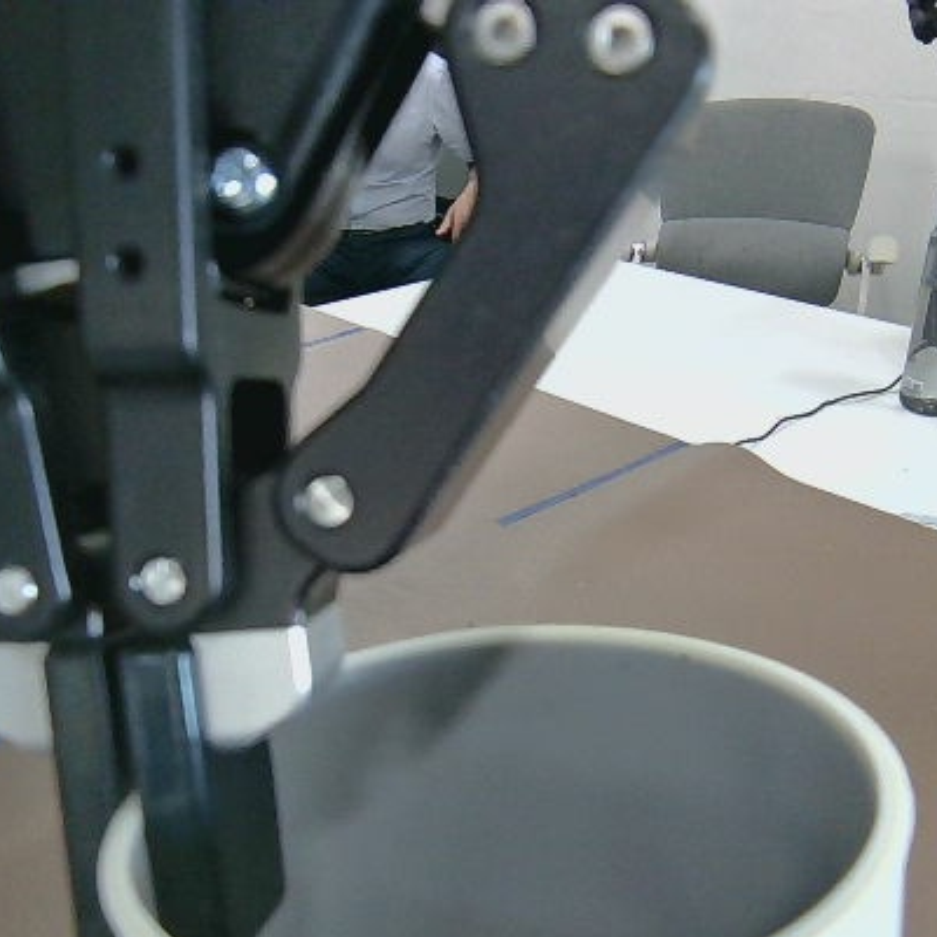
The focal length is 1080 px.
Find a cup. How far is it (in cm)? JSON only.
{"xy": [598, 860], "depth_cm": 16.3}
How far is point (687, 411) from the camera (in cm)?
115.1
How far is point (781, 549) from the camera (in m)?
0.675
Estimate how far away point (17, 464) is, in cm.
12.0
